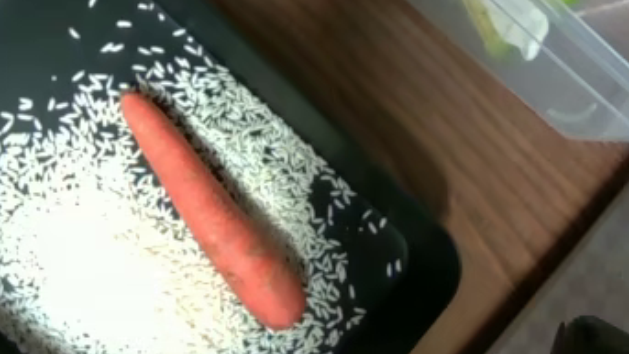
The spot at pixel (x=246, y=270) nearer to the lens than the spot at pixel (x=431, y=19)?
yes
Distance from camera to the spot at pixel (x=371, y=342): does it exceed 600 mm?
no
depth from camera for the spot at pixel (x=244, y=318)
308 mm
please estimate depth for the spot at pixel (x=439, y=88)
334 mm
